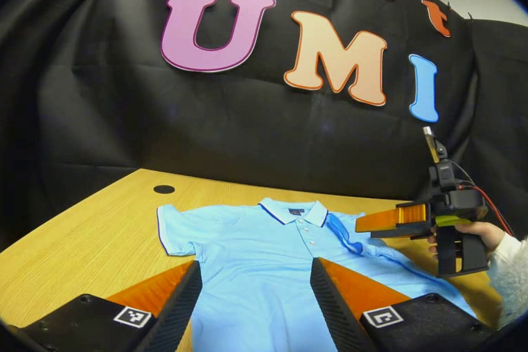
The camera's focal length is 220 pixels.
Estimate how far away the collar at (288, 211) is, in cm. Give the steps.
Real span: about 14.2 cm
Endpoints: (265, 210), (327, 214)
Apparent span = sqrt((327 - 265)^2 + (214 - 210)^2) = 62 px
Depth = focal length * real span / apparent span = 220 * 14.2 / 62 = 50.4 cm
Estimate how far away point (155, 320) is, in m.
0.066
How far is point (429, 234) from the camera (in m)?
0.238
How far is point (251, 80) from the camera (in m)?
0.536
